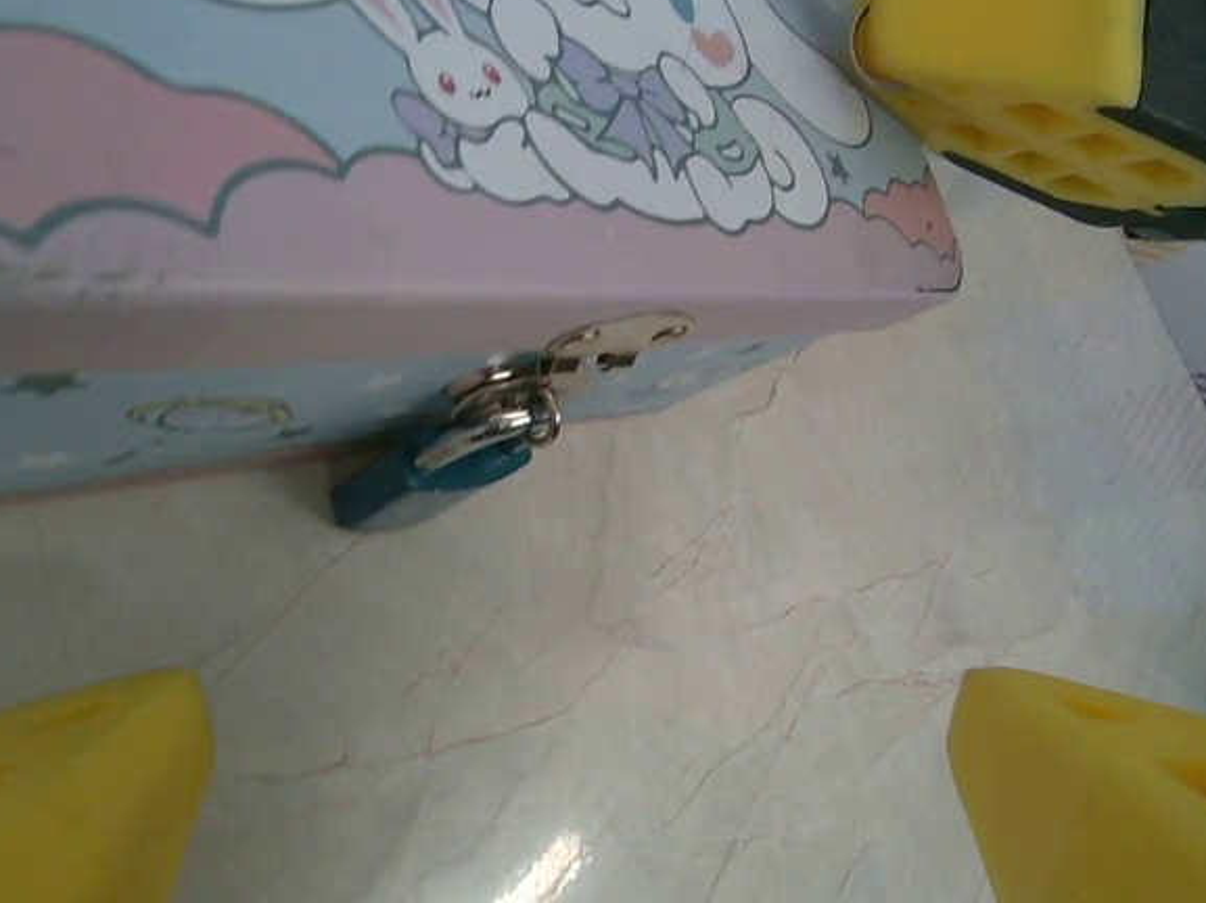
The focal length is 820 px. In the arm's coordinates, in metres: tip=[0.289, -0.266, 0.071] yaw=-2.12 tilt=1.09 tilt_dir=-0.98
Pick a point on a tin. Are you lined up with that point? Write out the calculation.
Tin: pixel (233, 214)
Spot straight below the gripper: (370, 747)
Error right in the image ≈ -0.053 m
Error up in the image ≈ 0.029 m
Image right, in the arm's axes = (cos(yaw), sin(yaw)) = (cos(-2.12), sin(-2.12)) = (-0.522, -0.853)
Image up, in the arm's axes = (-sin(yaw), cos(yaw)) = (0.853, -0.522)
Move = error right * image right + error up * image up = -0.053 * (-0.522, -0.853) + 0.029 * (0.853, -0.522) = (0.052, 0.030) m
Target = tip + move = (0.289, -0.266) + (0.052, 0.030) = (0.341, -0.236) m
Distance to move = sqrt(0.052^2 + 0.030^2) = 0.060 m
Lined up (within 0.02 m)? 0.060 >= 0.02, so no
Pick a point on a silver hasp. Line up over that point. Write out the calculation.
Silver hasp: pixel (617, 343)
Spot straight below the gripper: (370, 747)
Error right in the image ≈ -0.001 m
Error up in the image ≈ 0.045 m
Image right, in the arm's axes = (cos(yaw), sin(yaw)) = (cos(-2.12), sin(-2.12)) = (-0.522, -0.853)
Image up, in the arm's axes = (-sin(yaw), cos(yaw)) = (0.853, -0.522)
Move = error right * image right + error up * image up = -0.001 * (-0.522, -0.853) + 0.045 * (0.853, -0.522) = (0.039, -0.023) m
Target = tip + move = (0.289, -0.266) + (0.039, -0.023) = (0.328, -0.289) m
Distance to move = sqrt(0.039^2 + (-0.023)^2) = 0.045 m
Already lined up (within 0.02 m)? 0.045 >= 0.02, so no
